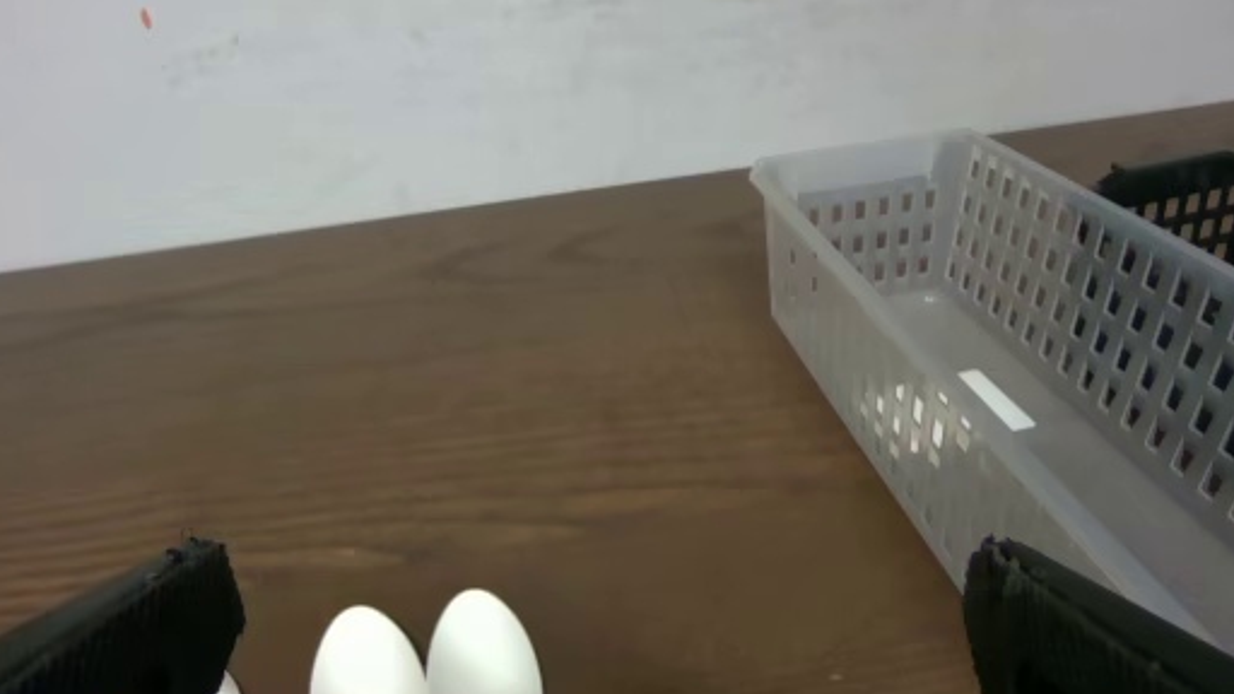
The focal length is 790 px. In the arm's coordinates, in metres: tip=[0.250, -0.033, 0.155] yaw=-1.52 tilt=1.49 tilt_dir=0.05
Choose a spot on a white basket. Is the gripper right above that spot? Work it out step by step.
White basket: pixel (958, 266)
Going straight down, the gripper lands: below the picture
Error right in the picture ≈ 0.187 m
Error up in the picture ≈ 0.314 m
Picture right, in the arm's axes = (cos(yaw), sin(yaw)) = (cos(-1.52), sin(-1.52)) = (0.051, -0.999)
Picture up, in the arm's axes = (-sin(yaw), cos(yaw)) = (0.999, 0.051)
Move = error right × picture right + error up × picture up = 0.187 × (0.051, -0.999) + 0.314 × (0.999, 0.051) = (0.323, -0.171) m
Goal = tip + move = (0.250, -0.033) + (0.323, -0.171) = (0.573, -0.204) m
Distance to move = √(0.323² + (-0.171)²) = 0.365 m
Lined up (within 0.02 m)? 0.365 ≥ 0.02, so no
